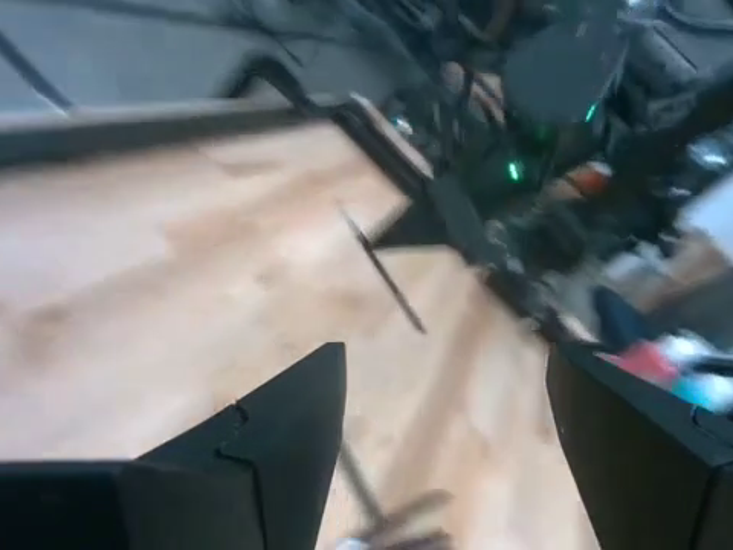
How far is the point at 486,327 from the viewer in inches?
24.86

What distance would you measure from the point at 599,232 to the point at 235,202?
46.7cm

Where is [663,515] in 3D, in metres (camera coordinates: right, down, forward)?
(0.041, 0.034, 0.065)

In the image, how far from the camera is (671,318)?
2441 mm

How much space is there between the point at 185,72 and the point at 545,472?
2282 millimetres

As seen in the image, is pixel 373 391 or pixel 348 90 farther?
pixel 348 90

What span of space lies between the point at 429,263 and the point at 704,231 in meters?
4.277

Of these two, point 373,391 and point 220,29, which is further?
point 220,29

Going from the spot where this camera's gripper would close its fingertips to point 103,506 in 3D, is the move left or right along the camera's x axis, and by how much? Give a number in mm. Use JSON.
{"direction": "left", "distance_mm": 39}

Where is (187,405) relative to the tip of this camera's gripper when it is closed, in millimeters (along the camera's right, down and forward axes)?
(-127, 58, 198)

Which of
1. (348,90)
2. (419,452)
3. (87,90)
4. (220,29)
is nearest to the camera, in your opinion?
(419,452)

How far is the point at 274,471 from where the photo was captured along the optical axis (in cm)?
6.3

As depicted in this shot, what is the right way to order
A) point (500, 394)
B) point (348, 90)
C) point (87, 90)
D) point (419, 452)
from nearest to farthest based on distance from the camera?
1. point (419, 452)
2. point (500, 394)
3. point (87, 90)
4. point (348, 90)

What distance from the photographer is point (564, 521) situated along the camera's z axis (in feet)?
1.542

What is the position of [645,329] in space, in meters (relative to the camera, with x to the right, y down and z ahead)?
(1.421, 0.277, 2.392)

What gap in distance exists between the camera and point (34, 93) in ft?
5.276

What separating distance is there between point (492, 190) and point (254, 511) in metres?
0.338

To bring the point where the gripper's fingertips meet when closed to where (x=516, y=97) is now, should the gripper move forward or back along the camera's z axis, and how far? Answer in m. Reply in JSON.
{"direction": "forward", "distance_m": 0.186}

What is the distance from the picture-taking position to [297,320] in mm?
416

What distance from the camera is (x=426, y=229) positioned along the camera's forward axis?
0.401 metres

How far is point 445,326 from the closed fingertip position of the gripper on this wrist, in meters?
0.463

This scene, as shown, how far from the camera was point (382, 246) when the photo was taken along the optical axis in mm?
422

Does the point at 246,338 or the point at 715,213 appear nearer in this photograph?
the point at 246,338

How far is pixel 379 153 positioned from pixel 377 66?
3.791 metres

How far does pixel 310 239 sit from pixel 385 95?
3571mm

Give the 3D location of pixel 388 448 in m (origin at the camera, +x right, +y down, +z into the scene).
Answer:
(0.018, 0.136, 0.387)

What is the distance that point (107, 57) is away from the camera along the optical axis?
1.960 meters
